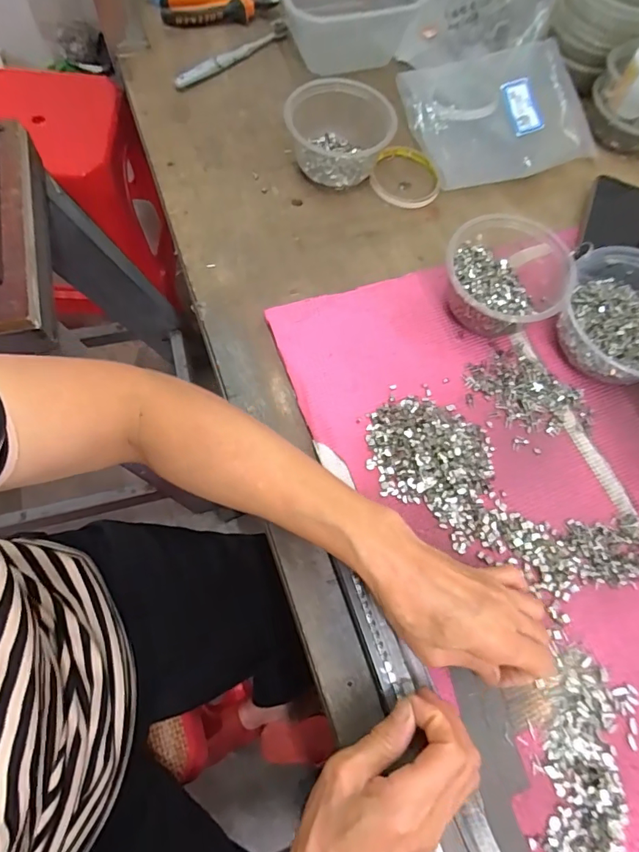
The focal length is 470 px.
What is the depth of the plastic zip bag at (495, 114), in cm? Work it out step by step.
Edges: (411, 135), (578, 97)
Real span parallel to the image plane ≈ 20.6 cm
Apparent span = √((578 - 411)² + (135 - 97)²) = 171 px
Depth = focal length · real span / apparent span = 470 · 20.6 / 171 = 56.6 cm
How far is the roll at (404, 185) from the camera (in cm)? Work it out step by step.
Edges: (369, 178), (438, 179)
Real span parallel to the image plane ≈ 8.0 cm
Apparent span = √((438 - 369)² + (179 - 178)²) = 69 px
Depth = focal length · real span / apparent span = 470 · 8.0 / 69 = 54.5 cm
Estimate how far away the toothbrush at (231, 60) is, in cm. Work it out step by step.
Edges: (175, 87), (287, 26)
Real span parallel to the image plane ≈ 16.0 cm
Apparent span = √((287 - 175)² + (87 - 26)²) = 128 px
Depth = focal length · real span / apparent span = 470 · 16.0 / 128 = 58.8 cm
